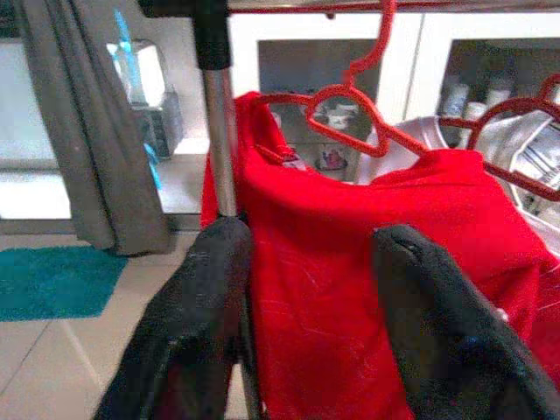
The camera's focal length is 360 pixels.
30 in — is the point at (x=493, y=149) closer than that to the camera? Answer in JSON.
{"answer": true}

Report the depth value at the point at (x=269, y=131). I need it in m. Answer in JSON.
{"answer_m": 0.304}

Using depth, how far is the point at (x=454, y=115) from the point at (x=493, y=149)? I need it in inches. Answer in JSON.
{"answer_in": 21.7}

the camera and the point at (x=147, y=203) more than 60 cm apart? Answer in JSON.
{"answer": true}

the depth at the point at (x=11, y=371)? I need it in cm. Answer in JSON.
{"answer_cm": 92.2}

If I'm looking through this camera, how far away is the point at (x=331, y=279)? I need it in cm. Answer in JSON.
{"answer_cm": 26.3}

